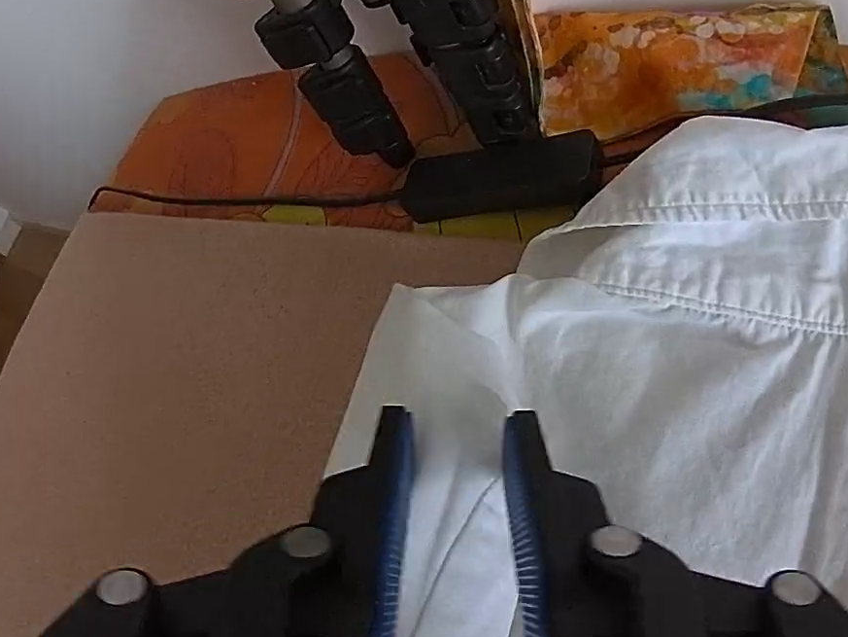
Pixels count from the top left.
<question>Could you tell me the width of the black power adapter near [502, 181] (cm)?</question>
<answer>Maybe 2.3 cm.</answer>
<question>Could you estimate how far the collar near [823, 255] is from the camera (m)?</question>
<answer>The depth is 0.126 m.</answer>
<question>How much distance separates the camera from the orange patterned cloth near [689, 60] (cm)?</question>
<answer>Around 16.8 cm.</answer>
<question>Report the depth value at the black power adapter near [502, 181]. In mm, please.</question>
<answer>It's 191 mm away.</answer>
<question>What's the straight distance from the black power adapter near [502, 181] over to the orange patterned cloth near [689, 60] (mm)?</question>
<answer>Approximately 72 mm.</answer>
